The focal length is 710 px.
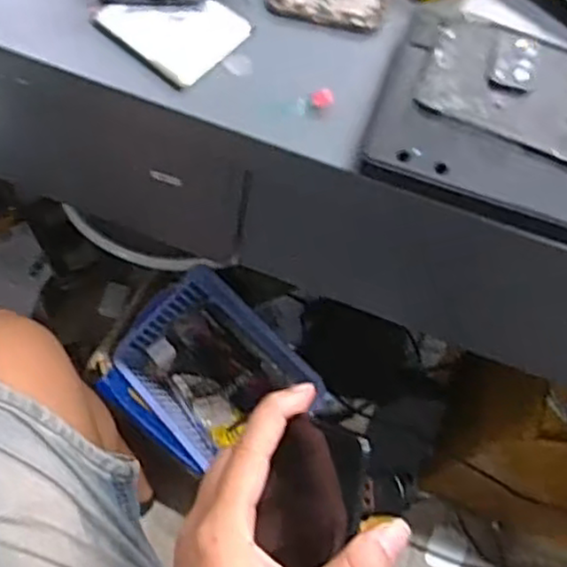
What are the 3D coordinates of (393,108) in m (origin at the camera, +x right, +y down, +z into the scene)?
(0.056, -0.093, 0.389)

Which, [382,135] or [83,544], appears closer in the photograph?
[382,135]

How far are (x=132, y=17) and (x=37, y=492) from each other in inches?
12.70

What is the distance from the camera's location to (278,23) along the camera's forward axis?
420 mm

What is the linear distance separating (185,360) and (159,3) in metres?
0.527

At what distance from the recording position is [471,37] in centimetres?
40.9

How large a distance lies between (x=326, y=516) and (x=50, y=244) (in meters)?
0.771

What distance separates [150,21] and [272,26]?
7.1 cm

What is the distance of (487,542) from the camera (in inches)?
40.30

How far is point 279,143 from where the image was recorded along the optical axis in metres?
0.387

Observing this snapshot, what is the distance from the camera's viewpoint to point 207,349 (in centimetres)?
86.2

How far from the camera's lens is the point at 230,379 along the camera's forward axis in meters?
0.858

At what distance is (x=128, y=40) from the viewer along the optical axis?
0.397 metres

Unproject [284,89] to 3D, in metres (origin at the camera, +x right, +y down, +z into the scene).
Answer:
(-0.001, -0.108, 0.400)

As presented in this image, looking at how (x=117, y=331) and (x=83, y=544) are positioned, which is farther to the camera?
(x=117, y=331)

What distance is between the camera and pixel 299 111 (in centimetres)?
39.3

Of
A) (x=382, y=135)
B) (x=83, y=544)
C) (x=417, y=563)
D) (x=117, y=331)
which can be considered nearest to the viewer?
(x=382, y=135)

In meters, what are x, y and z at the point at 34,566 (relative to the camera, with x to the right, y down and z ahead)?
(-0.167, 0.190, 0.452)

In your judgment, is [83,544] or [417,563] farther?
[417,563]

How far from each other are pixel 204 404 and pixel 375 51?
544mm

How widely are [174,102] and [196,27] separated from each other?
0.051 m

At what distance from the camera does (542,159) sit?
38.2cm

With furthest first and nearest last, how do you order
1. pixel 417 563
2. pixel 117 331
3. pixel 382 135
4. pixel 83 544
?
pixel 417 563, pixel 117 331, pixel 83 544, pixel 382 135
